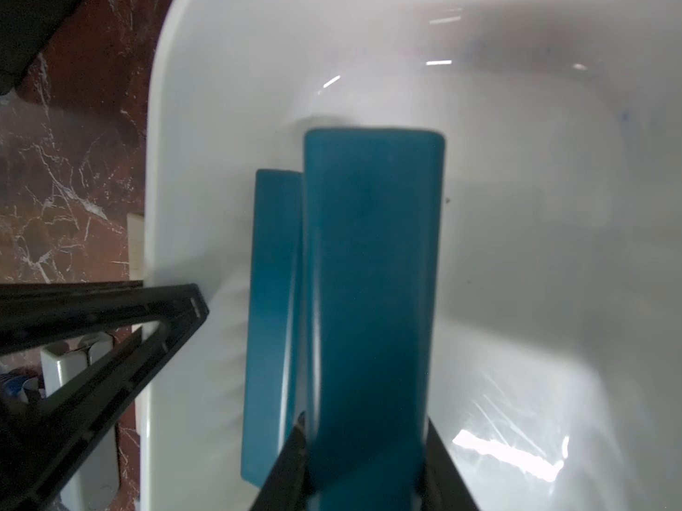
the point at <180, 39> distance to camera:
0.10 m.
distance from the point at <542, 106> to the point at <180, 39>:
0.12 m.
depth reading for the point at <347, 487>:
0.07 m.
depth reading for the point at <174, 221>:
0.12 m.
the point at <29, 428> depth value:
0.11 m.
